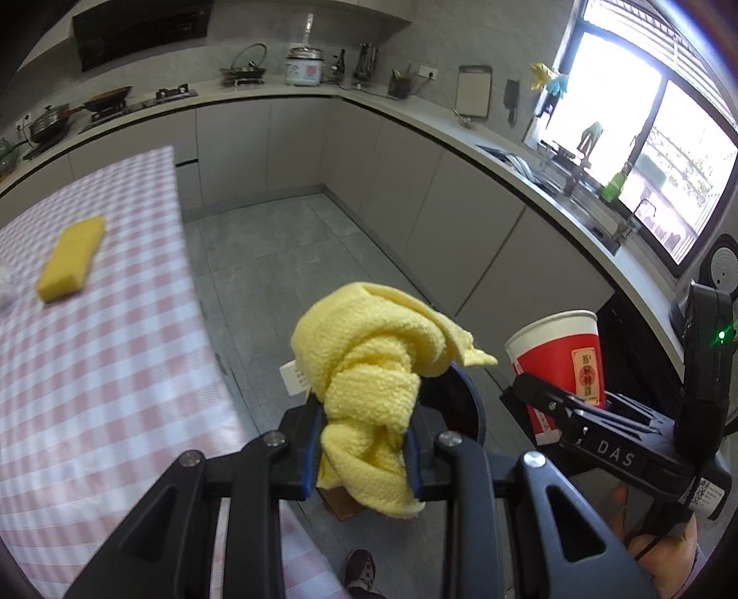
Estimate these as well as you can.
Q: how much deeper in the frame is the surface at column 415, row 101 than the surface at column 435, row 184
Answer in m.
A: by 0.37 m
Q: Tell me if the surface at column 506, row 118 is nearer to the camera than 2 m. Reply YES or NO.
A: YES.
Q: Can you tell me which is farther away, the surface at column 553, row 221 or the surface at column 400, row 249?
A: The surface at column 400, row 249 is deeper.
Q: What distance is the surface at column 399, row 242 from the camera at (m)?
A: The surface at column 399, row 242 sits about 1.48 m away.
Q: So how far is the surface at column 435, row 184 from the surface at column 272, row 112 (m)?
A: roughly 1.03 m
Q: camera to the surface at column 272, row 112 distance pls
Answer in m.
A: Estimated at 1.26 m.
